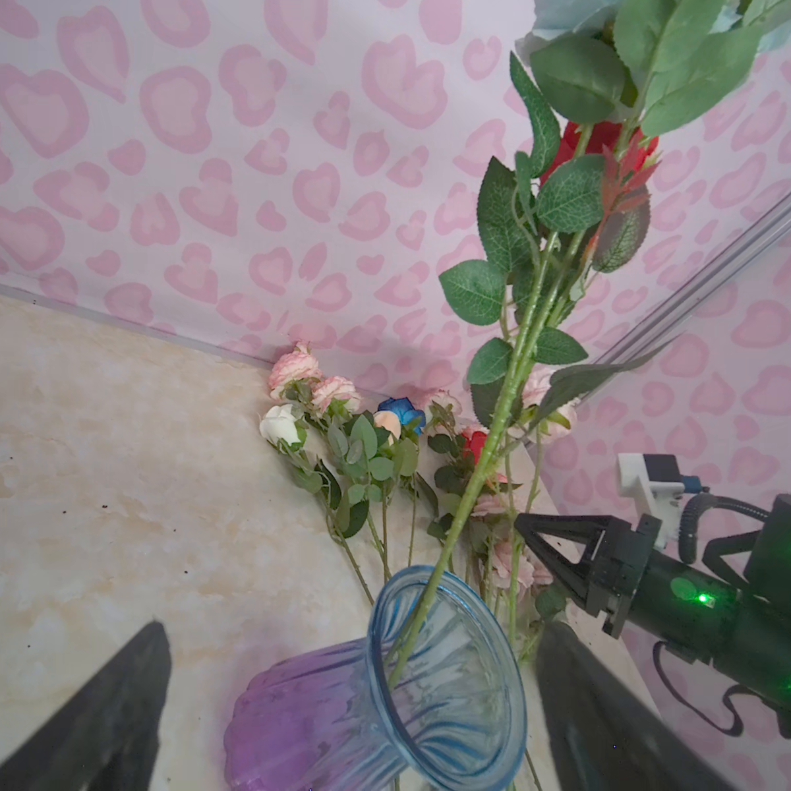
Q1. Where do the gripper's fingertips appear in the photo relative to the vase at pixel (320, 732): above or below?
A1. above

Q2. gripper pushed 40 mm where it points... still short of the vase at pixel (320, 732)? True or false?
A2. true

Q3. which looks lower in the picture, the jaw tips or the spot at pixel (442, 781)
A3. the spot at pixel (442, 781)

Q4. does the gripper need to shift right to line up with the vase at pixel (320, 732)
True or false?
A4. false

